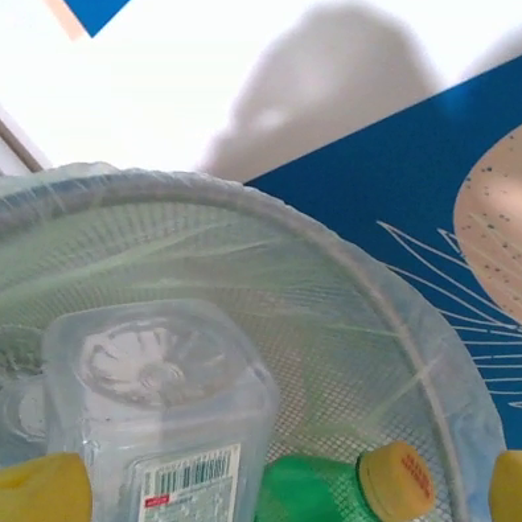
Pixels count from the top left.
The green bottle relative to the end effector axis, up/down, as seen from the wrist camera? 10.2 centimetres down
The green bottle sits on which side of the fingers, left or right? right
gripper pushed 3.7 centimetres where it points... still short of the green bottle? yep
